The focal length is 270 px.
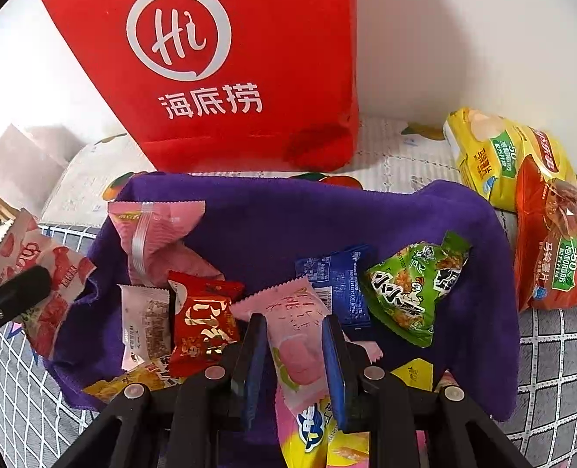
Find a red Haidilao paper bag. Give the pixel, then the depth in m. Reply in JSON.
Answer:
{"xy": [223, 66], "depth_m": 0.156}

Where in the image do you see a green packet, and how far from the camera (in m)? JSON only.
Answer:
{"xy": [415, 292], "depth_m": 0.135}

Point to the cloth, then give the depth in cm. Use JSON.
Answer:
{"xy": [254, 228], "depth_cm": 21.6}

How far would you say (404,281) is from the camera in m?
0.14

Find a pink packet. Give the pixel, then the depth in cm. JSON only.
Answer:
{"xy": [155, 237], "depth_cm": 17.1}

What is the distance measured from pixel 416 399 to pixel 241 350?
0.208 feet

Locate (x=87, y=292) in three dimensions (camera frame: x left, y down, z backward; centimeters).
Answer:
(17.9, 4.8, -18.3)

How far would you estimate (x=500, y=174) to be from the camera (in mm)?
166

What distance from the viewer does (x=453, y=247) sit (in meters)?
0.13

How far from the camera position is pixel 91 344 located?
179 mm

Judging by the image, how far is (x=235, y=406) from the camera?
0.213 ft

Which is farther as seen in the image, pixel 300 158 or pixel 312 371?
pixel 300 158

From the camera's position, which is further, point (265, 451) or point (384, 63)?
point (384, 63)

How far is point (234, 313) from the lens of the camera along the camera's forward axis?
0.17m

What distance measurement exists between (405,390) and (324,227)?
0.14 meters

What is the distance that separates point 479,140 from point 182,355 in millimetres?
293

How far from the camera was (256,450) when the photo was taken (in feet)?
0.43

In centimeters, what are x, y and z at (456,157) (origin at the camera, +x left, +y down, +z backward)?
(-16.8, -8.1, -22.4)

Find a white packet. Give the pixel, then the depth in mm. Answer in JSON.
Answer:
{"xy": [146, 326], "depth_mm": 163}

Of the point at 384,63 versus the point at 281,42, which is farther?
the point at 384,63

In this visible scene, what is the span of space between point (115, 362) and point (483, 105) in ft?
1.54

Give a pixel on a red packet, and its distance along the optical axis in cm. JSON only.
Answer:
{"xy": [201, 318], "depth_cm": 15.8}

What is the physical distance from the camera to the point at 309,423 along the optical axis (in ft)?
0.34
